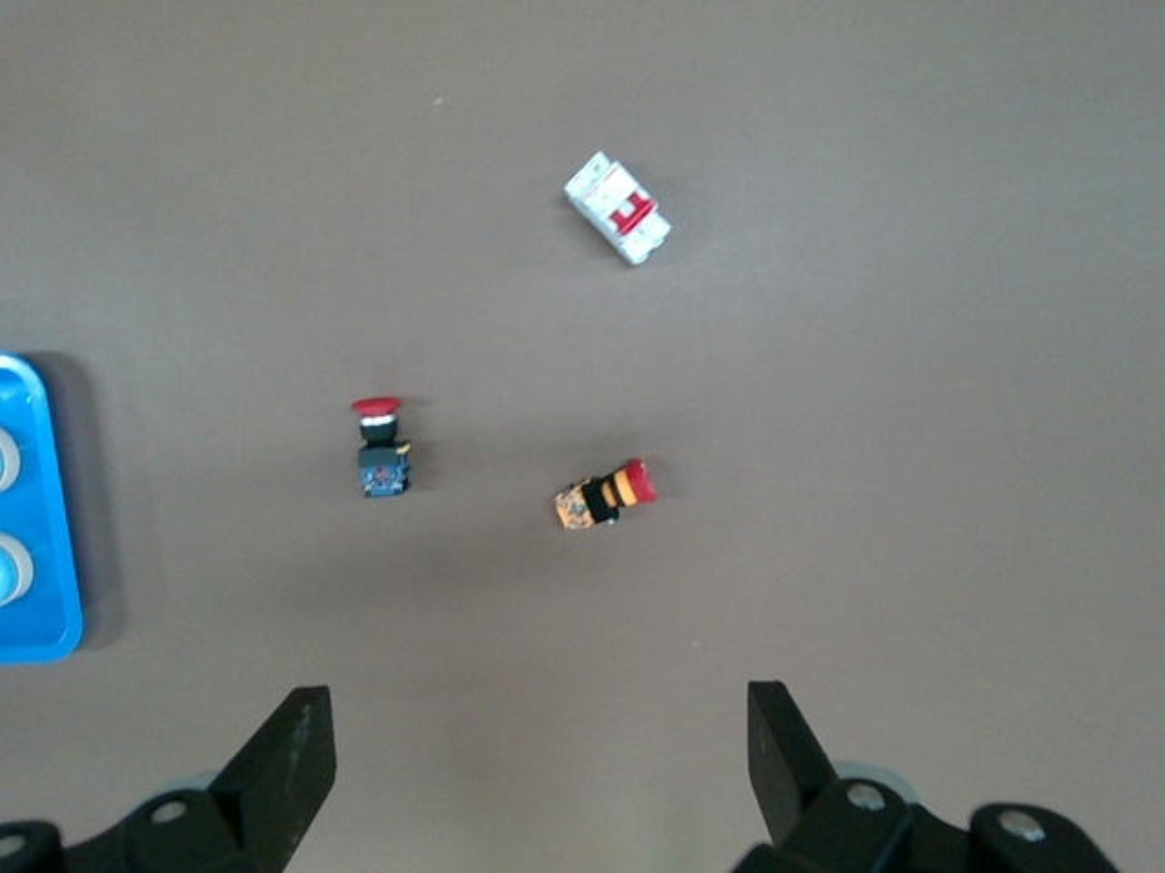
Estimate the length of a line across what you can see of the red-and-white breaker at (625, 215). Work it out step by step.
Real span ≈ 7.9 cm
Endpoints: (581, 167), (656, 248)
Span in pixels = √((656 − 581)² + (248 − 167)²) = 110 px
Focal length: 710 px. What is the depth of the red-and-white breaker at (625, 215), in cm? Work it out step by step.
Distance from the camera = focal length × real span / span in pixels = 710 × 7.9 / 110 = 51.0 cm
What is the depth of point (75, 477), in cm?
60.0
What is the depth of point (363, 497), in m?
0.596
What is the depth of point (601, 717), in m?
0.621
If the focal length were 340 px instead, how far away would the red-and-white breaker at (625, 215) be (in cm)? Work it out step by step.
Distance from the camera = focal length × real span / span in pixels = 340 × 7.9 / 110 = 24.4 cm
